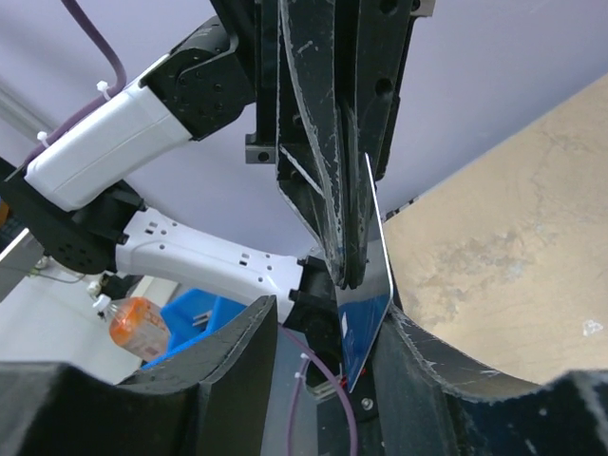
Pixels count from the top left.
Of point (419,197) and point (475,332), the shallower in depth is point (475,332).
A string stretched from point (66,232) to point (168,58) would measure 21.8 cm.
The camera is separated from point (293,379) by 60.3 cm.
